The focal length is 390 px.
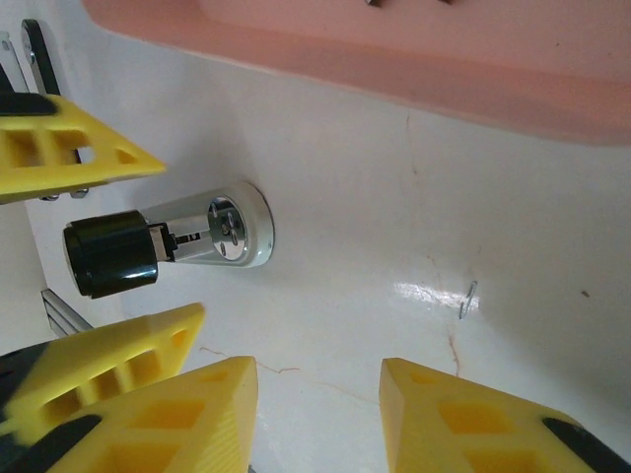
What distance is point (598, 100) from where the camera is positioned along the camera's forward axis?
0.236 feet

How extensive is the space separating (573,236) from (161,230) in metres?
0.124

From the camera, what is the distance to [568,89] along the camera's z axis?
75 mm

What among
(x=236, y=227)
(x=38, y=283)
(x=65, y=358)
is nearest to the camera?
(x=65, y=358)

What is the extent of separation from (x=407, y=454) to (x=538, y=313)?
0.047 m

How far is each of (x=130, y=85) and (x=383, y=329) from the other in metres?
0.197

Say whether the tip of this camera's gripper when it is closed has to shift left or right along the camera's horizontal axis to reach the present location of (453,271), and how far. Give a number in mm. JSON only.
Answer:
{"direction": "right", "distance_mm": 36}

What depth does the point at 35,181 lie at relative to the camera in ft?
0.351

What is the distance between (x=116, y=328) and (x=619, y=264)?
0.153 meters

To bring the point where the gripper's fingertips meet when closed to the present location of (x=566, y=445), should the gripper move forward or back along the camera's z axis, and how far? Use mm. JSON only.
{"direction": "back", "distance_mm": 37}

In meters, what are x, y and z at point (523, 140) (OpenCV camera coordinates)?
(0.046, -0.021, 0.085)

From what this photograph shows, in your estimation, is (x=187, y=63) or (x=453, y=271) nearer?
(x=453, y=271)

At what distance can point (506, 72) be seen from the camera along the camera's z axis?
8.2 cm

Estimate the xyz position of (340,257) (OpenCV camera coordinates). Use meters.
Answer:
(0.009, 0.007, 0.133)

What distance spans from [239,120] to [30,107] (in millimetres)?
70

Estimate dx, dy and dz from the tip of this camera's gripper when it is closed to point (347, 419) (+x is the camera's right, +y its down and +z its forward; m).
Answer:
(0.012, 0.038, 0.058)

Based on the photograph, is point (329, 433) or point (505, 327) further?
point (329, 433)

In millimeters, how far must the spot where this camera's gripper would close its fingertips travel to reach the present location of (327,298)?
50

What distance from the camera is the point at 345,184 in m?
0.124

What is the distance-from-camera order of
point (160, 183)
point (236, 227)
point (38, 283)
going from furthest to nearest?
point (38, 283) → point (160, 183) → point (236, 227)

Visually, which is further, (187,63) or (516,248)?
(187,63)

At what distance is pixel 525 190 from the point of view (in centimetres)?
8.7

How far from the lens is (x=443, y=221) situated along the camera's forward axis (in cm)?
10.3

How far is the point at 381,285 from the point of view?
0.124 meters

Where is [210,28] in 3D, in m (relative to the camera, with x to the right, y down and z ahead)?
(-0.038, -0.077, 0.143)

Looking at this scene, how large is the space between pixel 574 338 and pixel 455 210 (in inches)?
1.55

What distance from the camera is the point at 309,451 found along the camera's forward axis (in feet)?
0.581
